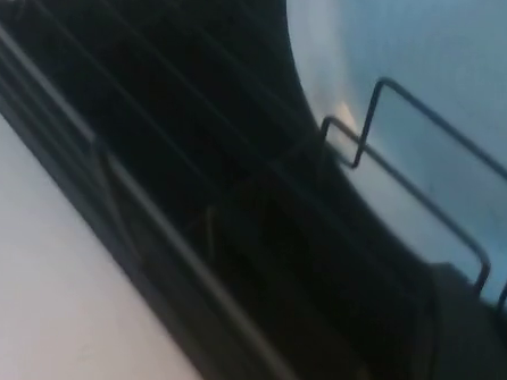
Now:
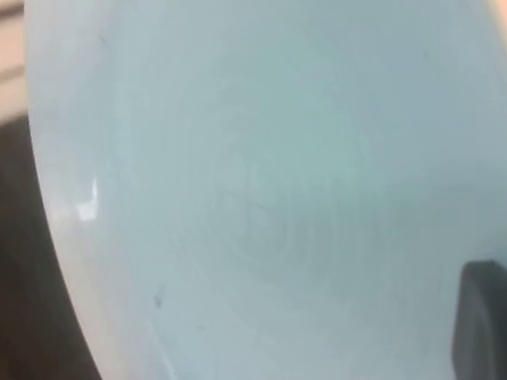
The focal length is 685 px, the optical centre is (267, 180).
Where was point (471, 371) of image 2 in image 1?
on the gripper
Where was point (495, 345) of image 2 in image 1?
on the gripper
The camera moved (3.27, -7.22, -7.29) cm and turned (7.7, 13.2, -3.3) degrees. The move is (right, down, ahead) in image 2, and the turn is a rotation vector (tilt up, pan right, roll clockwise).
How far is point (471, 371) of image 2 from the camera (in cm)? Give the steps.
Match in image 1: it moves with the camera, so can't triangulate
Depth ≈ 10.5 cm
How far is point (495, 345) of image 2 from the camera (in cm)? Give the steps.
Match in image 1: it moves with the camera, so can't triangulate
Depth ≈ 8.6 cm
